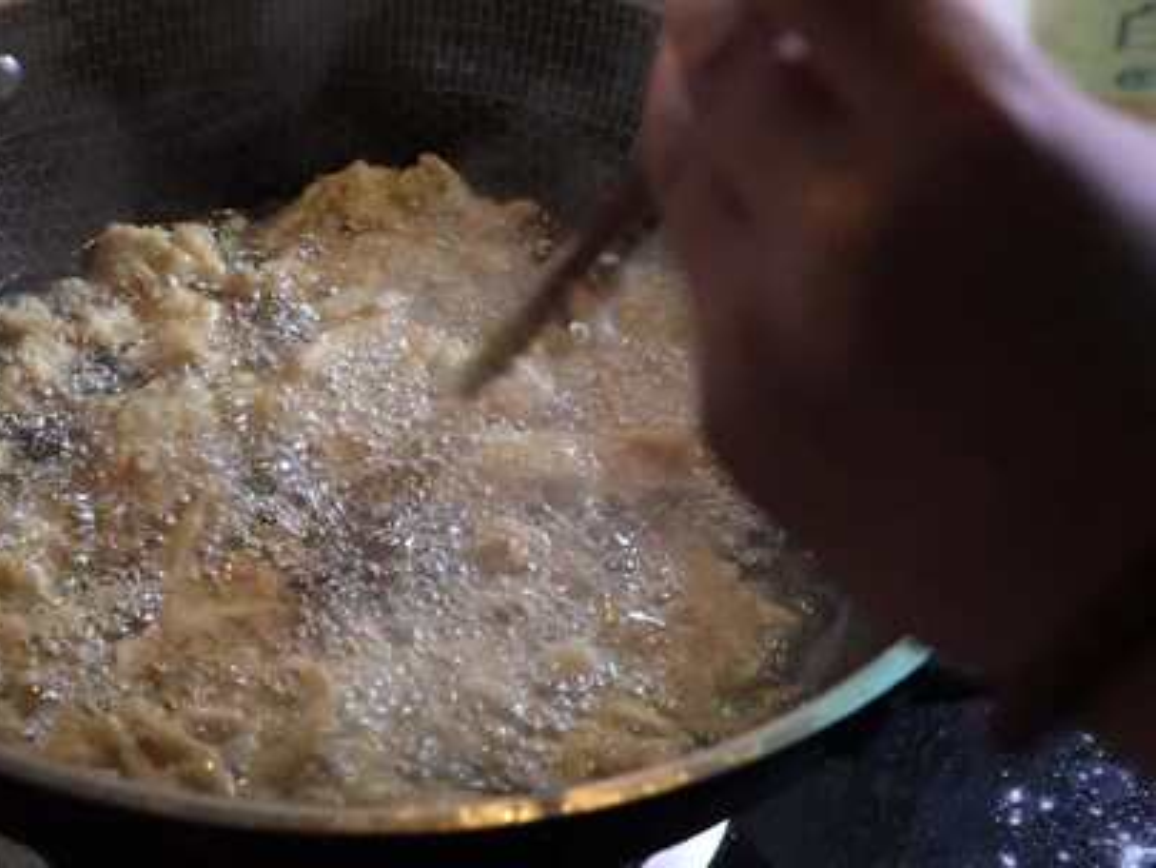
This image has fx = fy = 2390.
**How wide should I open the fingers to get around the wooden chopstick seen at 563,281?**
Around 0.7 centimeters

